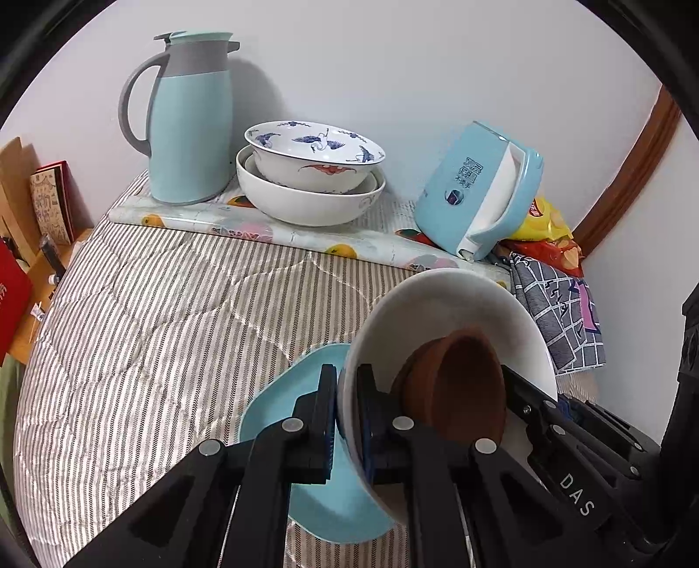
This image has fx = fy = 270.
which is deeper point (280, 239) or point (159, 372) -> point (280, 239)
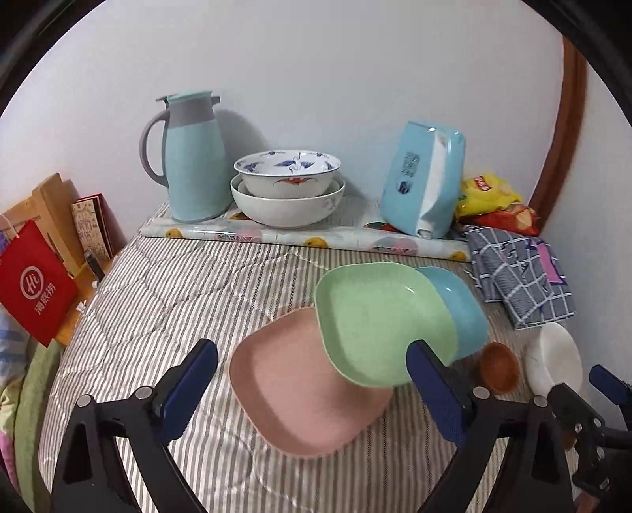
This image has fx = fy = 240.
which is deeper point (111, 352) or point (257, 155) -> point (257, 155)
